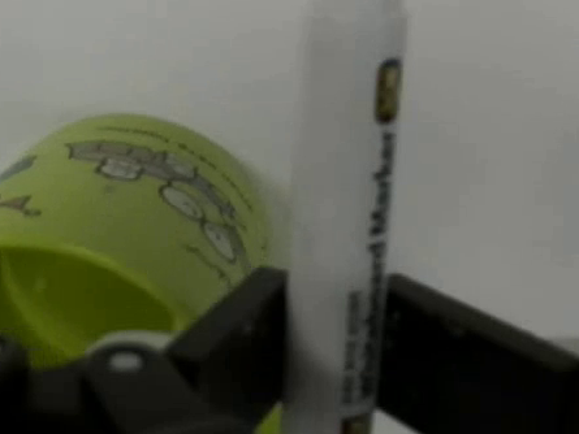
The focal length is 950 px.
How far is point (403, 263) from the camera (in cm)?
26.7
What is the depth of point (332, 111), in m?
0.134
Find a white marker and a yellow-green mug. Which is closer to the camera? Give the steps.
White marker: at (358, 17), depth ≈ 12.9 cm
Yellow-green mug: at (103, 242), depth ≈ 18.2 cm
Comparison: 12.9 < 18.2
Closer: white marker
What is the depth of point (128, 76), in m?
0.262
